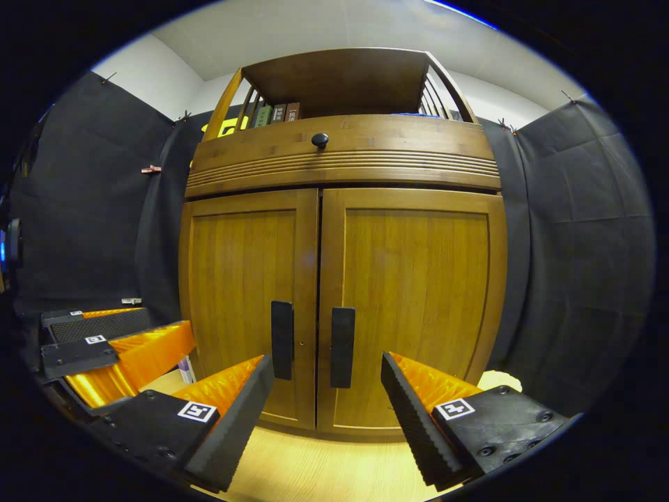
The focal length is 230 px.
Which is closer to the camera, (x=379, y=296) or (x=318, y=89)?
(x=379, y=296)

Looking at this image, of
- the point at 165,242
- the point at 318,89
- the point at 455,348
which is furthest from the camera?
the point at 165,242

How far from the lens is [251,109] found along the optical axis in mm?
558

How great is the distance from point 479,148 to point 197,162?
500 millimetres

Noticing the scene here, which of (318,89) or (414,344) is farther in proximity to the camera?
(318,89)

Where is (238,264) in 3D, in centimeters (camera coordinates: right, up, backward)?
(-14.6, -2.3, -31.7)

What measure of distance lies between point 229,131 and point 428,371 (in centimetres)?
106.7

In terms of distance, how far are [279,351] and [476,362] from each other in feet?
0.975

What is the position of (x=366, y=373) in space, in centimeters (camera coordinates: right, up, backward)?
(5.0, -20.6, -28.4)

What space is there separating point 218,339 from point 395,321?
0.293 metres

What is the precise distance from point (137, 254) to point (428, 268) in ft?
3.325

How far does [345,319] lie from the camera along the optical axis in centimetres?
26.7

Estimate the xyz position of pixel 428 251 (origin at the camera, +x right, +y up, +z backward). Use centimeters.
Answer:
(12.4, 0.0, -27.7)

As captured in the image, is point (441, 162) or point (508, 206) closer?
point (441, 162)

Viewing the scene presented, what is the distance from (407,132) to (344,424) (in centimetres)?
57.5

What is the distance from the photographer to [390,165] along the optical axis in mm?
290

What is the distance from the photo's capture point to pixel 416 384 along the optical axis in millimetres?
94

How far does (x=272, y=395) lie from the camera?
0.312m

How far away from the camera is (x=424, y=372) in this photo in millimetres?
106

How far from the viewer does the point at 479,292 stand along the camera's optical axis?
0.260 meters

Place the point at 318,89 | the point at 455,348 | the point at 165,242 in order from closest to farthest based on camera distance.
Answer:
the point at 455,348 < the point at 318,89 < the point at 165,242

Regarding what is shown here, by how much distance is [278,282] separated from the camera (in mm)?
309

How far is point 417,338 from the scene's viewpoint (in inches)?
10.79
